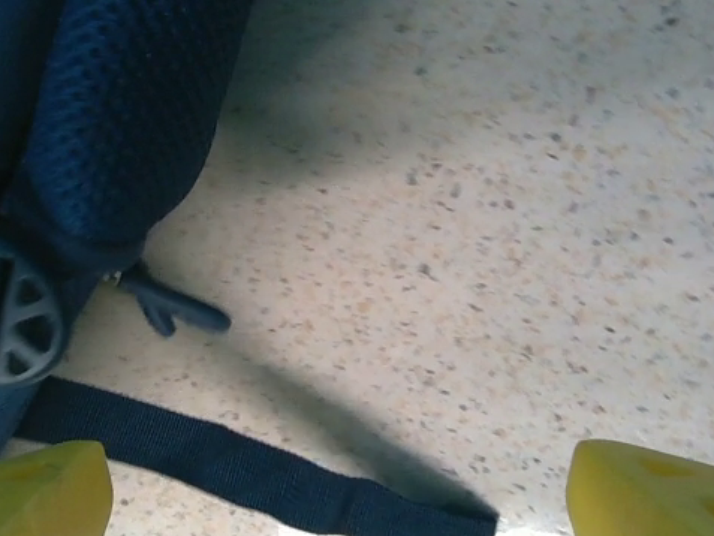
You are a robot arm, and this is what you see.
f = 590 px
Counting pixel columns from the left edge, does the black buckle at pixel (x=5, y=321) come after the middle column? no
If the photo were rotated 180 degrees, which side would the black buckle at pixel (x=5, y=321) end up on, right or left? right
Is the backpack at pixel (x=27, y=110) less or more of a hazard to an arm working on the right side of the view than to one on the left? less
